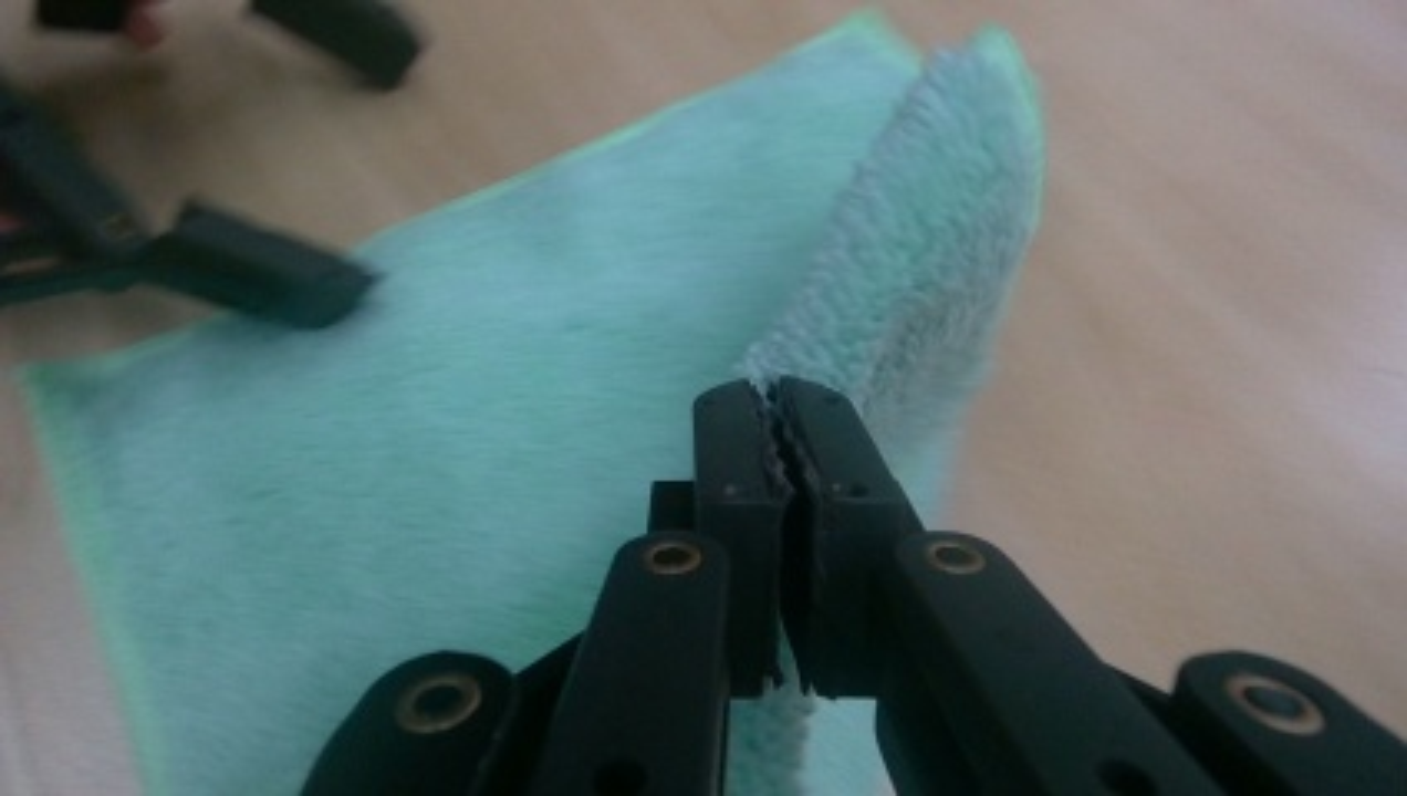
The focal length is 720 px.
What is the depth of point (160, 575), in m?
0.152
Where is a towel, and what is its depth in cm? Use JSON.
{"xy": [416, 412], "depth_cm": 16.9}
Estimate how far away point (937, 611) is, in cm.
6.1
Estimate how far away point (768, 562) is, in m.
0.078
